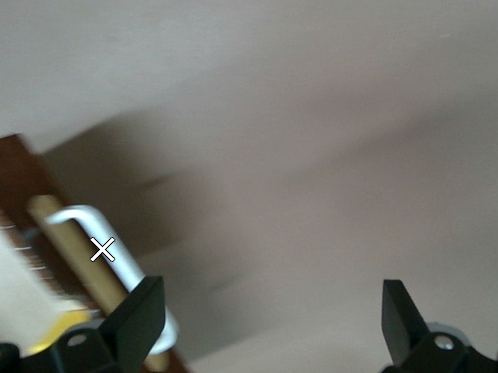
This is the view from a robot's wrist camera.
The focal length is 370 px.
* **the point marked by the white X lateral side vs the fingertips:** left
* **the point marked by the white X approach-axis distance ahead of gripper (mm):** 182
